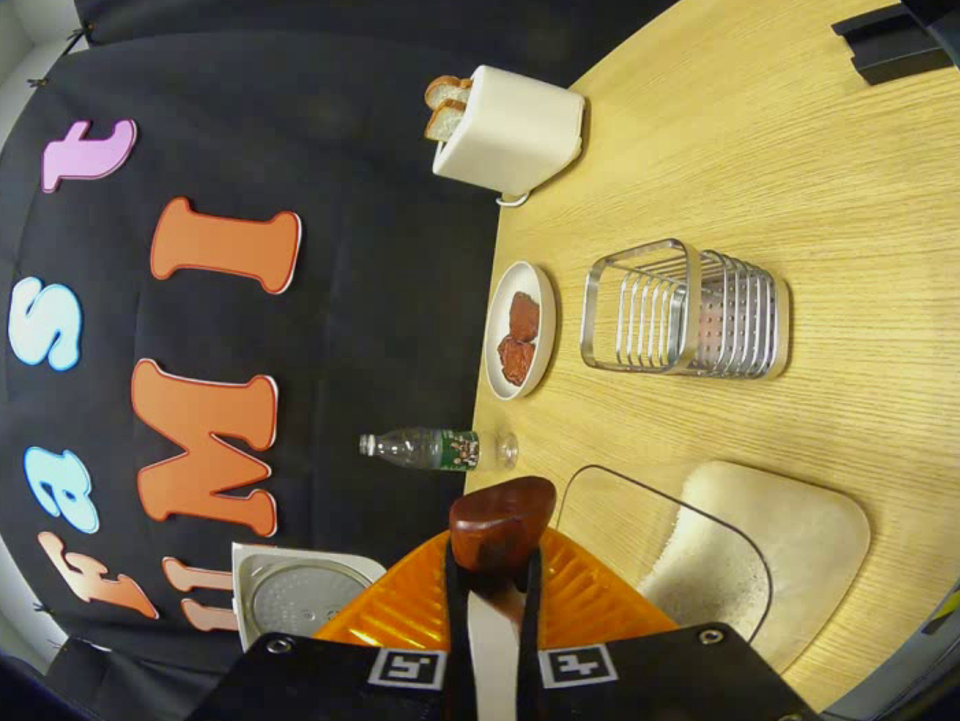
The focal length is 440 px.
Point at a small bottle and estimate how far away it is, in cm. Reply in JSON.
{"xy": [426, 448], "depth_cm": 55.8}
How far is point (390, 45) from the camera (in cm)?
72.9
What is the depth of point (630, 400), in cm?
39.1
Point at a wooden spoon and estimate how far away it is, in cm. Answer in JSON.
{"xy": [501, 524], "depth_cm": 10.4}
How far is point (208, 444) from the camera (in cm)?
67.8
